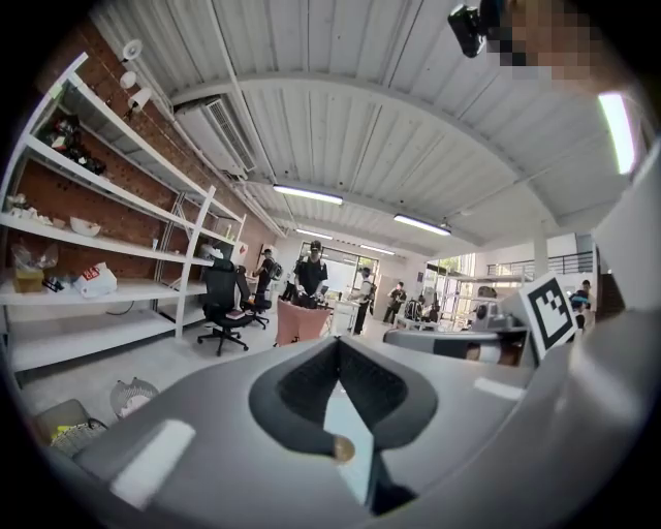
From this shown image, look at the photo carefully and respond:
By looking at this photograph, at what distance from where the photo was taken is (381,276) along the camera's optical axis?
4.95 metres

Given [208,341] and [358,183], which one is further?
[358,183]

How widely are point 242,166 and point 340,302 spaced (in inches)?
130.51

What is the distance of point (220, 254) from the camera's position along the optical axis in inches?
86.95

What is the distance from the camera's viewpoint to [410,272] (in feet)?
16.34

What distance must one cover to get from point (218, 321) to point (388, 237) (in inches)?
179.38

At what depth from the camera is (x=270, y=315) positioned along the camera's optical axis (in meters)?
3.53

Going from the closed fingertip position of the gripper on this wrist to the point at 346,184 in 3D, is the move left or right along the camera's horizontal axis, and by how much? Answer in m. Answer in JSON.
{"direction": "right", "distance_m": 0.221}

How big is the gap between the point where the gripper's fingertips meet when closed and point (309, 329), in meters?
1.79

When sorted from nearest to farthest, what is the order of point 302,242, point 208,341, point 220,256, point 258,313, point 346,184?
point 208,341, point 220,256, point 346,184, point 258,313, point 302,242

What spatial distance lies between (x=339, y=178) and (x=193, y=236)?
2314 millimetres

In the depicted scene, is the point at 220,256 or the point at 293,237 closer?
the point at 220,256

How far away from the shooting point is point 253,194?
3.65 metres

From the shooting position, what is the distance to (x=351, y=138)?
1.59 metres

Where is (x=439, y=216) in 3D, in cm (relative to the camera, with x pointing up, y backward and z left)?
(93.4, -269.6, -211.8)

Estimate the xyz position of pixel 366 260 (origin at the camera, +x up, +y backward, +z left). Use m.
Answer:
(0.072, -4.969, -1.058)

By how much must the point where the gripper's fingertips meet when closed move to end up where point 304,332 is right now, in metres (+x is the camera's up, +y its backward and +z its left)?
(-0.753, -1.599, 0.349)

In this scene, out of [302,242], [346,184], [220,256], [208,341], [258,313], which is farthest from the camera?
[302,242]

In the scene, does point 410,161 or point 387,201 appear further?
point 387,201

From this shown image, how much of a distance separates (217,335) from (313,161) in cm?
286.8

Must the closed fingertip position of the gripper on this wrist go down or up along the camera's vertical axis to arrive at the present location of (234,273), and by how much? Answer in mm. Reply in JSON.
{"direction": "down", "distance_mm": 105}

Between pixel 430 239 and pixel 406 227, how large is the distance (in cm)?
87.5

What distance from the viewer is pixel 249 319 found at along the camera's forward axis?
1868 mm

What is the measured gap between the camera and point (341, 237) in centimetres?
478.0

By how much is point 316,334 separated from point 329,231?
345.4cm

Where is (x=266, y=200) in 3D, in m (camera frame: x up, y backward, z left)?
(1.722, -3.947, 1.838)

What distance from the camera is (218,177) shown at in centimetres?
227.5
